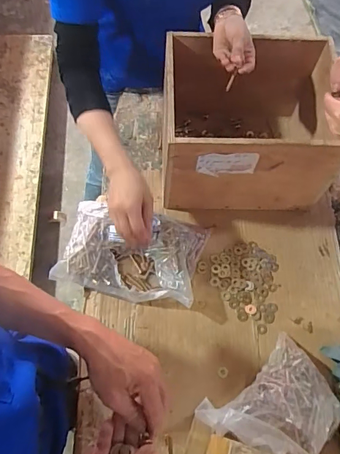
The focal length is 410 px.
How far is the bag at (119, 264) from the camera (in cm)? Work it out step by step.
Opposite edges: (51, 268), (193, 302)
Physical span ≈ 28.4 cm
Apparent span = sqrt((193 - 51)^2 + (302 - 268)^2) = 146 px
Depth = focal length * physical span / apparent span = 410 * 28.4 / 146 = 79.8 cm
